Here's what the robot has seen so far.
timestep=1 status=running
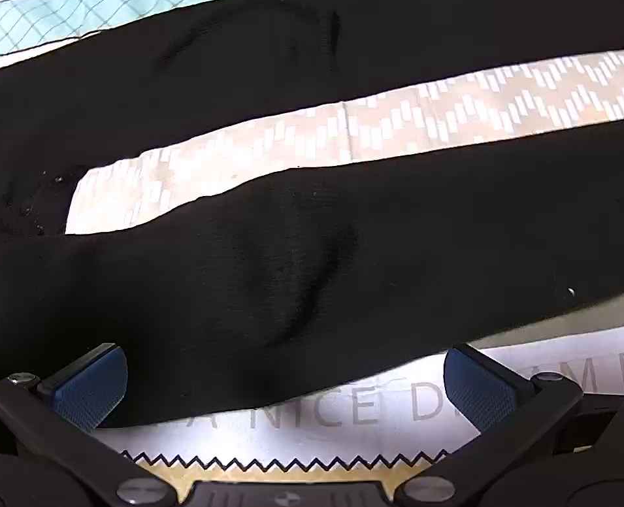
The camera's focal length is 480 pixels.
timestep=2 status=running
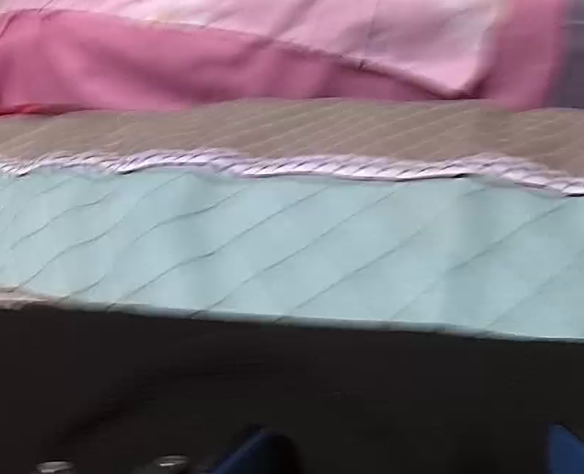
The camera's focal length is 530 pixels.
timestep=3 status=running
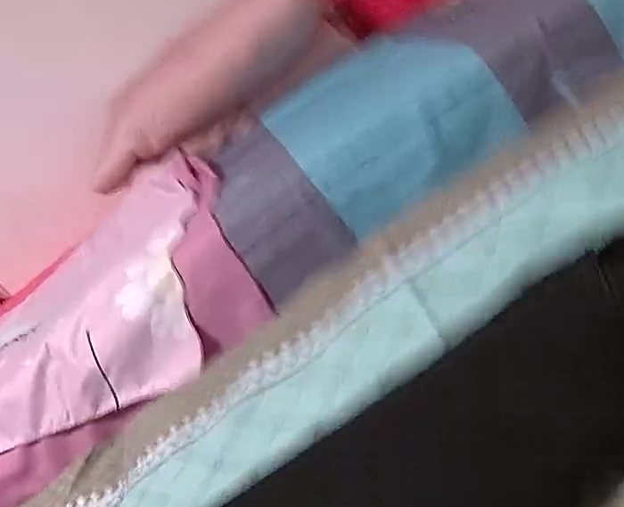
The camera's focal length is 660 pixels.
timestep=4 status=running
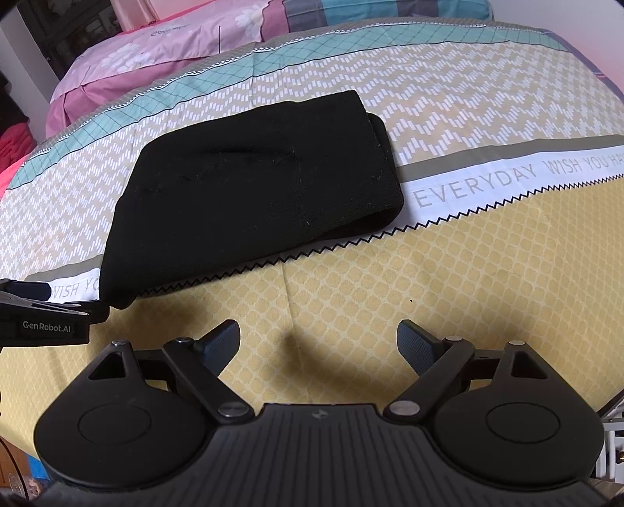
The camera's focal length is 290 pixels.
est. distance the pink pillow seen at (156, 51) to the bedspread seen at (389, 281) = 107.0cm
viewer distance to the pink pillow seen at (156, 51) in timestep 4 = 70.7cm
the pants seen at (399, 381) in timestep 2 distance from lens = 15.4cm
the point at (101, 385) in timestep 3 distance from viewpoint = 82.8cm
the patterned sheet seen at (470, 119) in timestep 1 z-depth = 29.0cm
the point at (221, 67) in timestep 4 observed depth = 43.5cm
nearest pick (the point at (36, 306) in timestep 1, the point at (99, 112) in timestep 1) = the point at (36, 306) in timestep 1
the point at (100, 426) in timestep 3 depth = 84.0cm
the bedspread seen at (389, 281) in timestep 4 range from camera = 21.0cm
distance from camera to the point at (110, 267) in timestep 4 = 21.7cm
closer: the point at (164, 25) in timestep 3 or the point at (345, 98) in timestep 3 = the point at (345, 98) in timestep 3
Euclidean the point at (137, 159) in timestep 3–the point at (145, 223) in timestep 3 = 18.6cm
